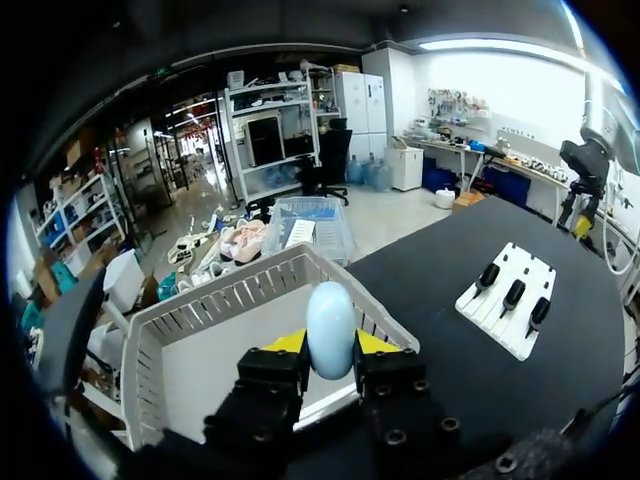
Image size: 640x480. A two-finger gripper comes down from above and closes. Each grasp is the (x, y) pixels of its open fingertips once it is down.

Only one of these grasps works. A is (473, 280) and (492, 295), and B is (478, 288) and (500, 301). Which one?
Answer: A

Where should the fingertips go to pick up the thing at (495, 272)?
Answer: [[474, 279], [494, 293]]

